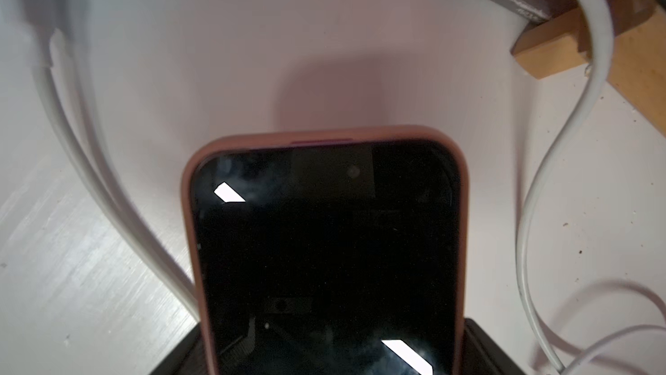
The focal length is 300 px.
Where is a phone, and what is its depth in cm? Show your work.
Location: (327, 218)
Edge pixels: (195, 280), (463, 280)
Apparent size = 463 − 195 = 268 px
Real size ≈ 7.0 cm
Distance from the camera = focal length × real size / apparent size = 300 × 7.0 / 268 = 7.8 cm
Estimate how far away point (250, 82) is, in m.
0.120
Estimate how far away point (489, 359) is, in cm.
7.5
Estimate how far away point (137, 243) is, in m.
0.120
